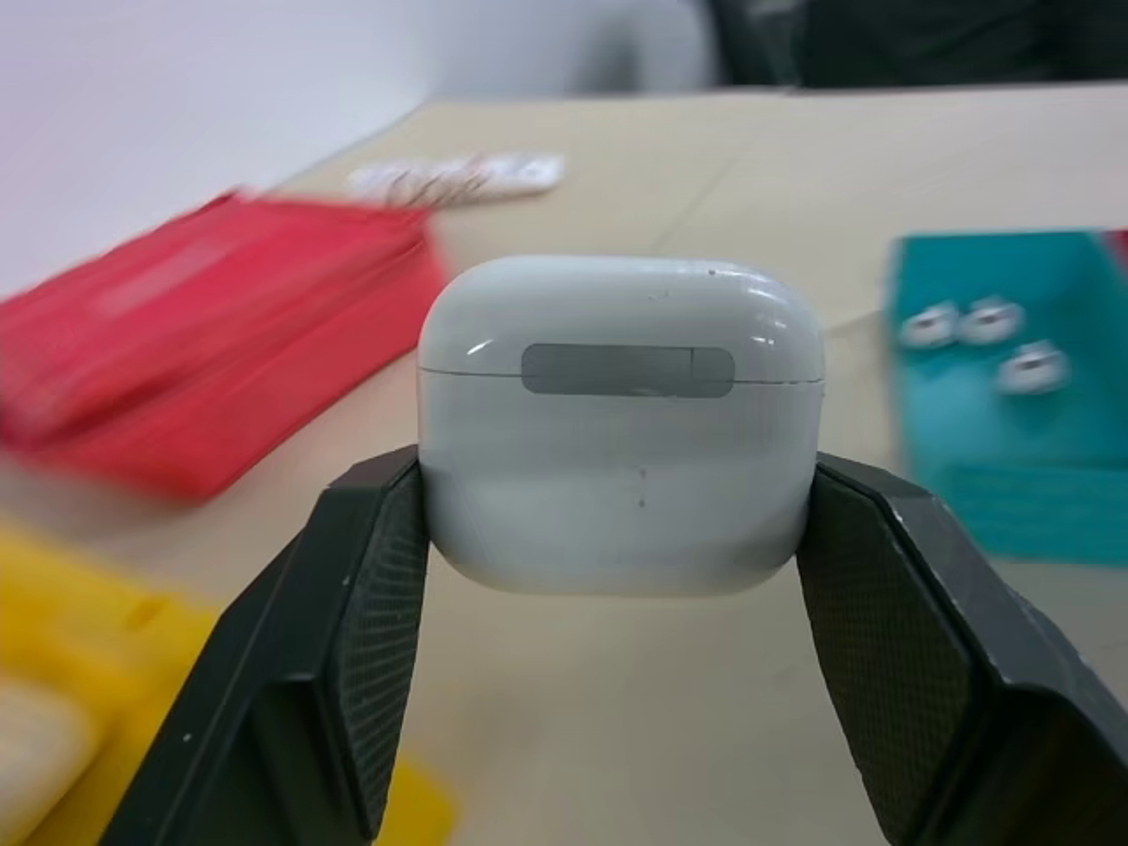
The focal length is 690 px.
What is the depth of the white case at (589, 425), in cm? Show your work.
True size ≈ 5.0 cm
Edge pixels: (420, 425), (816, 425)
Apparent size = 816 - 420 = 396 px
Distance = focal length * true size / apparent size = 690 * 5.0 / 396 = 8.7 cm
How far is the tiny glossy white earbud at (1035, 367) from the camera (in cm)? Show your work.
True size ≈ 2.7 cm
Edge pixels: (1000, 371), (1067, 364)
Apparent size = sqrt((1067 - 1000)^2 + (371 - 364)^2) = 67 px
Distance = focal length * true size / apparent size = 690 * 2.7 / 67 = 27.8 cm
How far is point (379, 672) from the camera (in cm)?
7.0
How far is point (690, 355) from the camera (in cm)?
8.3
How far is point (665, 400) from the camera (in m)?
0.09
